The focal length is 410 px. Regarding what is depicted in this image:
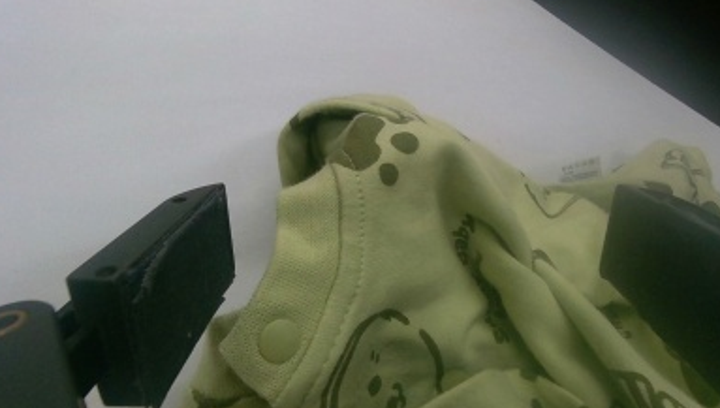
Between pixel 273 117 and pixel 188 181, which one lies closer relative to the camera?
pixel 188 181

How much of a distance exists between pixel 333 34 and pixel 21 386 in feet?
0.91

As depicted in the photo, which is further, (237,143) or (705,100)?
(705,100)

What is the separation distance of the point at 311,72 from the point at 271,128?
0.204 ft

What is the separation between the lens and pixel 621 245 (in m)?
0.09

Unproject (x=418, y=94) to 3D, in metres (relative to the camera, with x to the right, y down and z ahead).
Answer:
(0.038, -0.071, 0.263)

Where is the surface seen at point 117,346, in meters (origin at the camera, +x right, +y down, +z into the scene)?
(-0.037, 0.022, 0.063)

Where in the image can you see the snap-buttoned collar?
(296, 281)

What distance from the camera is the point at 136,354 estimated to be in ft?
0.21

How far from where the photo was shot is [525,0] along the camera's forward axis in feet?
1.53

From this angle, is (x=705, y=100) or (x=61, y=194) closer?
(x=61, y=194)

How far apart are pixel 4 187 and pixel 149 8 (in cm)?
14.9

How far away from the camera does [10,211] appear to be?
13.9 cm

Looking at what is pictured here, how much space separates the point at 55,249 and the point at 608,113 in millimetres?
370

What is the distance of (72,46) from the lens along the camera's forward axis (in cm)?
20.2

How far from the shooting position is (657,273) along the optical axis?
8.2 cm

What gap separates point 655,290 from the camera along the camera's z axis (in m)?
0.08

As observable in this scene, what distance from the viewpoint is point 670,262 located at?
0.261ft
